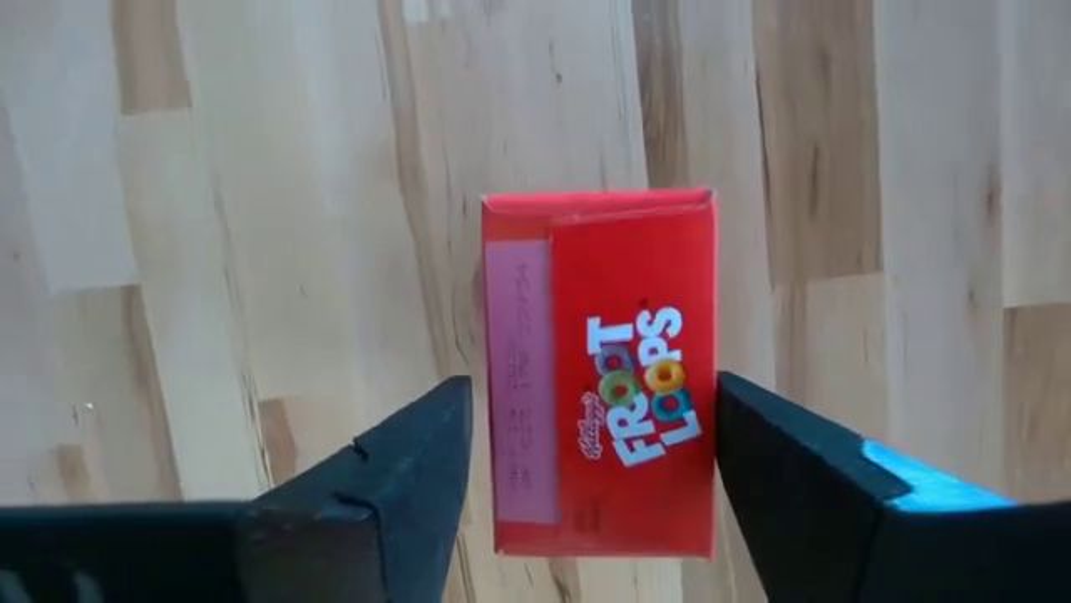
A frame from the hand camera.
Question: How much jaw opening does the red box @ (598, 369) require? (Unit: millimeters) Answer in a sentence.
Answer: The real-world width of the red box @ (598, 369) is close to 41 mm.

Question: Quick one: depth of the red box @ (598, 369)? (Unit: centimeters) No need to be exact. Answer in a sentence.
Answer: The z-distance from the camera to the red box @ (598, 369) is 10 cm.

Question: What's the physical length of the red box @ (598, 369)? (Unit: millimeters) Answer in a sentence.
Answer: The overall length of the red box @ (598, 369) works out to 69 mm.

